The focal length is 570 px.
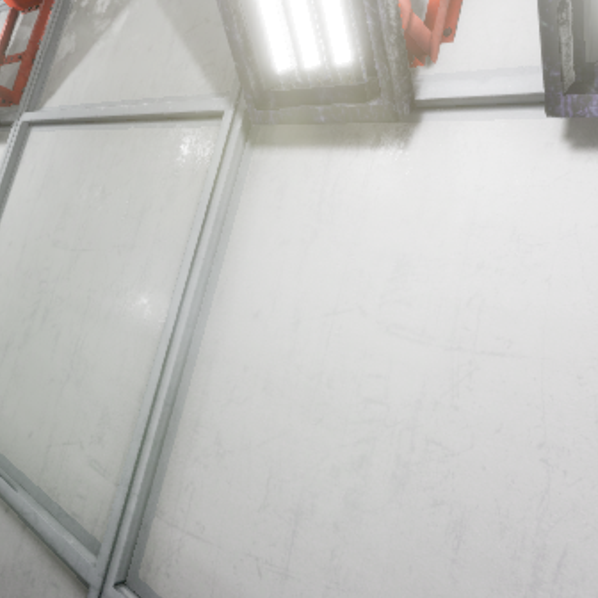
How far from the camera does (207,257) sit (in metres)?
2.18

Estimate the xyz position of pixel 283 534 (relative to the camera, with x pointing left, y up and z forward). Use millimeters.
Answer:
(59, -681, 1835)

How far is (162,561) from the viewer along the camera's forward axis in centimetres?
210

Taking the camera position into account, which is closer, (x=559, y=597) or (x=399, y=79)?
(x=559, y=597)

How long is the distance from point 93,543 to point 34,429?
673mm

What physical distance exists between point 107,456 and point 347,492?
1108 millimetres

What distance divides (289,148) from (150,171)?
82 centimetres

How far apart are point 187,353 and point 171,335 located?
0.30 ft

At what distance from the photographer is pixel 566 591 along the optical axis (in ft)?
4.62

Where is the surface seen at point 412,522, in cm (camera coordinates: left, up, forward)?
(-28, -56, 162)

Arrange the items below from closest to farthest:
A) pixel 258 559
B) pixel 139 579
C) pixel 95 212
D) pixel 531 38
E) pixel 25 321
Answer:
pixel 531 38
pixel 258 559
pixel 139 579
pixel 95 212
pixel 25 321

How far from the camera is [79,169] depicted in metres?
2.93

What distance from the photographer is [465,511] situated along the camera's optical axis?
61.0 inches

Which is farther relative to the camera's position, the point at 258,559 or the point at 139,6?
the point at 139,6

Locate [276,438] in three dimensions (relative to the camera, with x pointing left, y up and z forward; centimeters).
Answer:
(8, -42, 190)

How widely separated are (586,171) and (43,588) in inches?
98.7

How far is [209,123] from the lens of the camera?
2.37 meters

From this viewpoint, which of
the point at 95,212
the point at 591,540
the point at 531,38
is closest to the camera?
the point at 591,540

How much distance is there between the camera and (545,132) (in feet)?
5.11

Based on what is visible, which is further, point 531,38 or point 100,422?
point 100,422

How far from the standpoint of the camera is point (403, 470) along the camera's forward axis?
5.43 feet

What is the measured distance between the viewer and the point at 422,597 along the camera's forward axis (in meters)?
1.58

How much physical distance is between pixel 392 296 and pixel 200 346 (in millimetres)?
796
